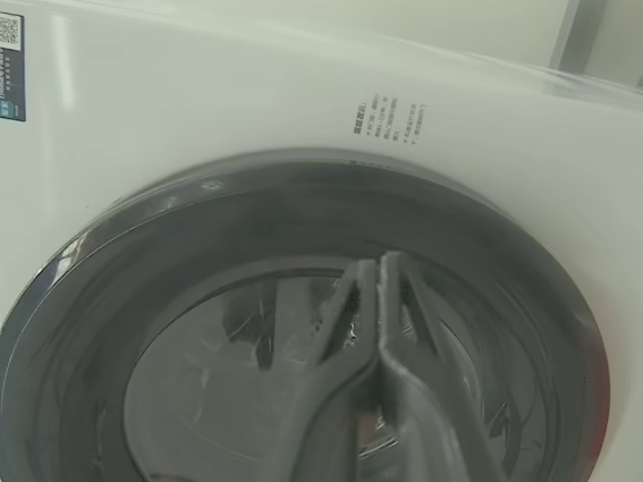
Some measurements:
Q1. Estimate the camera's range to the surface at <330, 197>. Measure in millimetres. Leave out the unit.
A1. 331

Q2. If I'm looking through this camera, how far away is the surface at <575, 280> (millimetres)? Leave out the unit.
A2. 396

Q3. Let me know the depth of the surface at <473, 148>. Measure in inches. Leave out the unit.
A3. 13.8

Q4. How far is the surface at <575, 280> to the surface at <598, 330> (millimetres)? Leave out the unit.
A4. 40

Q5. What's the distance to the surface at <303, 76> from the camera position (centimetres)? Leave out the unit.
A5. 32.6

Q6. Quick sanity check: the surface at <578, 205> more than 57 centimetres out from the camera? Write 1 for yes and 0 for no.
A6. 0

